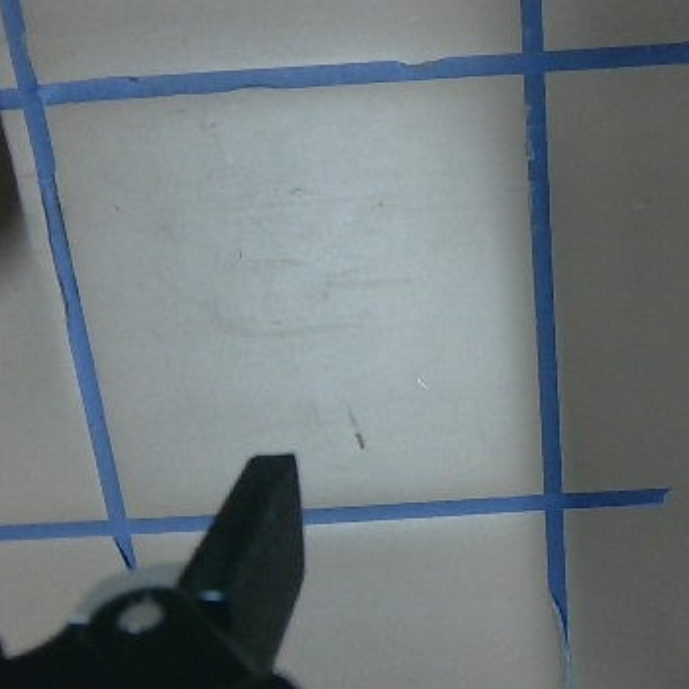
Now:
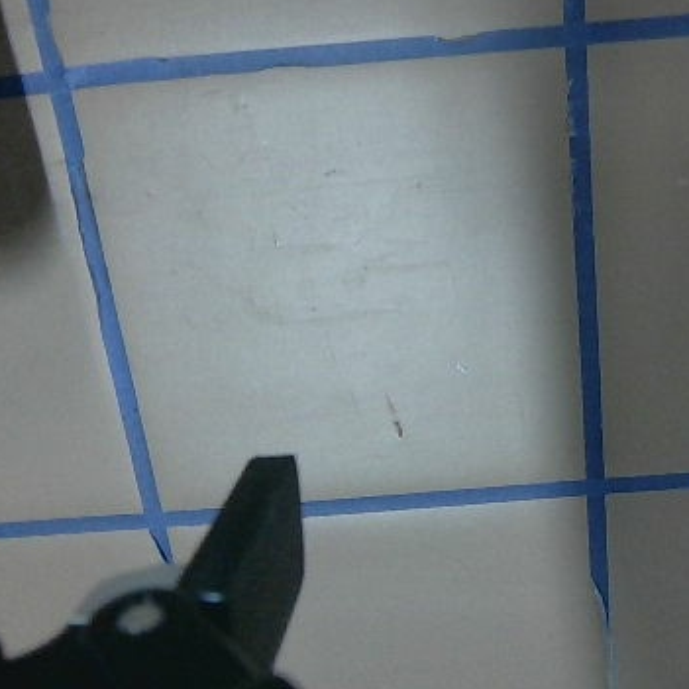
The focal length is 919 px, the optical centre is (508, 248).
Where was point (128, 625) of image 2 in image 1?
on the gripper
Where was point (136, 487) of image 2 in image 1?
[101, 494]
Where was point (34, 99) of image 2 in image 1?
[7, 114]
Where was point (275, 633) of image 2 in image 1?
on the gripper
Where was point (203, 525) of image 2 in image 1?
[168, 532]
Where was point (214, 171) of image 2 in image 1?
[182, 187]
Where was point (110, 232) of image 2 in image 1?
[80, 245]
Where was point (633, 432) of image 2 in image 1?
[589, 450]
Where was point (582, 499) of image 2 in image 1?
[540, 514]
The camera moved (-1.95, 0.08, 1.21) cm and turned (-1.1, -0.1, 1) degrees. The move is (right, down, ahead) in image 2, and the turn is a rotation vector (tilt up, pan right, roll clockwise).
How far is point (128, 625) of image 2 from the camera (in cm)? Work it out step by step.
In image 1: it moves with the camera, so can't triangulate
Depth: about 9.6 cm
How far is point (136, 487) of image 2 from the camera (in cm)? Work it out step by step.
In image 1: (101, 494)
Lens distortion: small
Without the rotation = (101, 494) rotated by (1.1, 0.1, -1) degrees = (109, 482)
Disparity in x = 109 - 136 = -27 px
Pixels from centre = 109 - 508 = -399 px
Depth = (focal length * move right - pixels from centre * move ahead) / disparity = (919 * (-1.95) - (-399) * 1.21) / (-27) = (-1792.05 - (-482.79)) / (-27) = -1309.26 / (-27) = 48.5 cm
